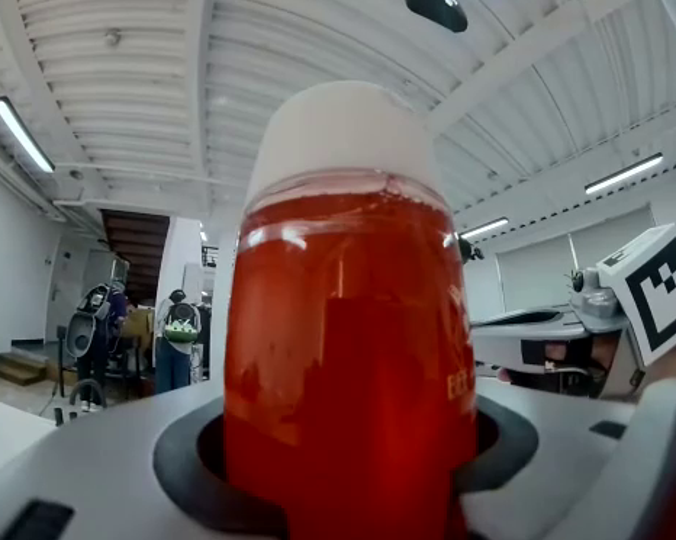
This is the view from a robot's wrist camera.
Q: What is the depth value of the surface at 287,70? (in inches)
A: 50.6
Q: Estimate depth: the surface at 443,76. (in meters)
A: 1.261
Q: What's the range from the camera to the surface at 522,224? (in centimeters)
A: 373.8
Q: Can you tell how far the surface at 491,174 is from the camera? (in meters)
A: 2.392
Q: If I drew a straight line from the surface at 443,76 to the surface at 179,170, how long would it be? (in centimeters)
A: 304.1
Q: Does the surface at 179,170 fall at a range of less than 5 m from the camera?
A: yes
